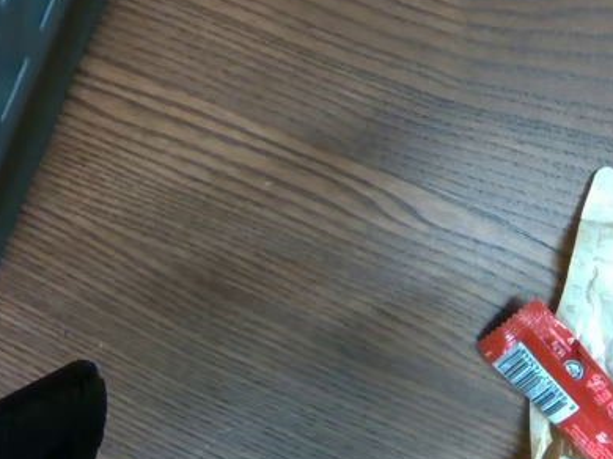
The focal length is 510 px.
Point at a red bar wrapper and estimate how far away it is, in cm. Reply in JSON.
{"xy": [532, 349], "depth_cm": 20.6}
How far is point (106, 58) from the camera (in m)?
0.232
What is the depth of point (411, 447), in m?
0.219
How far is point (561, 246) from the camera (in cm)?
22.1
